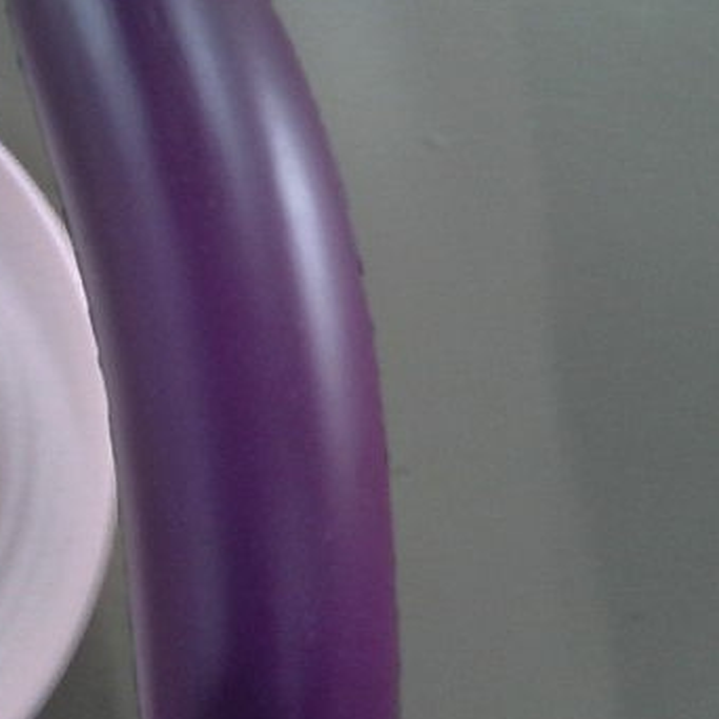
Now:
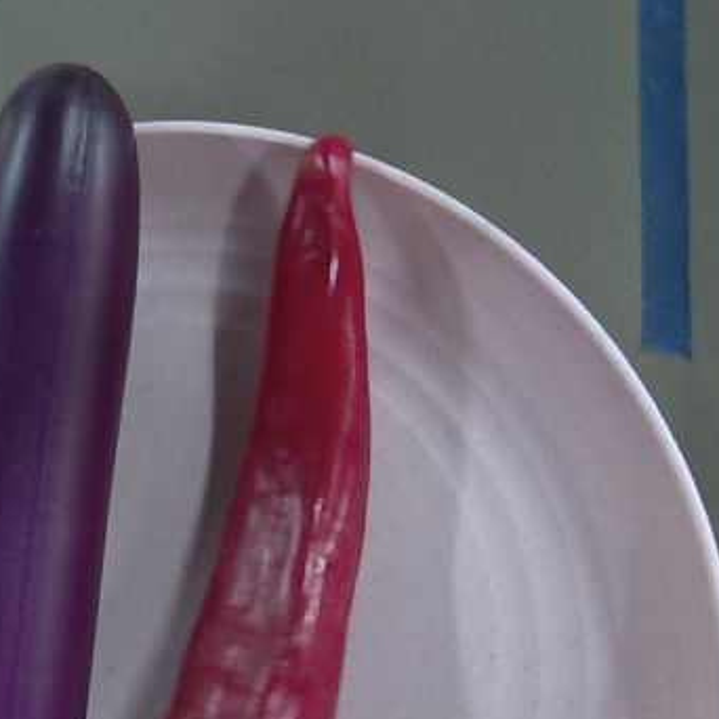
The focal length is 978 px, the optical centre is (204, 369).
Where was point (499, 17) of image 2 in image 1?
out of view
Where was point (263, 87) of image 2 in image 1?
out of view
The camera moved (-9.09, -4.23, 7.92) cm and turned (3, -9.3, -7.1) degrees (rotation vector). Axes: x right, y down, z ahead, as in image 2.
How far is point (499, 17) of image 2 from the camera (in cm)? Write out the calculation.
In image 1: out of view, so can't triangulate
Depth by eye ≈ 23.1 cm
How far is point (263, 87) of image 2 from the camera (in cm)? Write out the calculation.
In image 1: out of view, so can't triangulate
Depth by eye ≈ 24.0 cm
